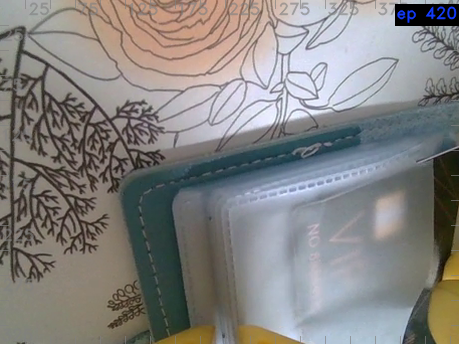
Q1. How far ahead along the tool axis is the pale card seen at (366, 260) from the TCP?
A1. 0.015 meters.

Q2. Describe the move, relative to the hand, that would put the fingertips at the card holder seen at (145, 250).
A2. 0.017 meters to the left / 0.026 meters up / 0.001 meters forward.

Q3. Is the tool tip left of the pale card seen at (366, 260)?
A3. Yes.

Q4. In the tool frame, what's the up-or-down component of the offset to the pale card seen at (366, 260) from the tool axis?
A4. 0.014 meters up.

